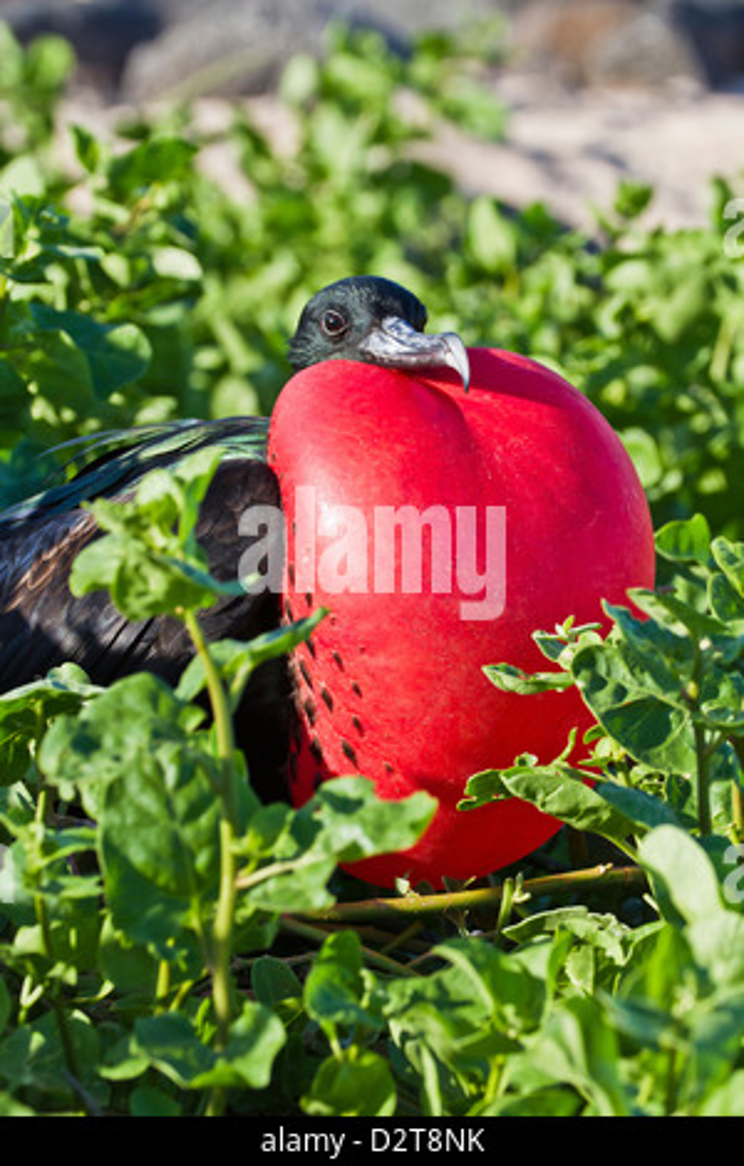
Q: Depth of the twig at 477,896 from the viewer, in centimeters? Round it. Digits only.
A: 127
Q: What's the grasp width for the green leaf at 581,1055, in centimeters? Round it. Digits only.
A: 3
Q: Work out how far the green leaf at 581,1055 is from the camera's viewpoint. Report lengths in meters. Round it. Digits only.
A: 0.95
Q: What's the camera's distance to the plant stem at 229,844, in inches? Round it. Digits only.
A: 40
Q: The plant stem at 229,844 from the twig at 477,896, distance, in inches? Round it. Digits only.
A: 11
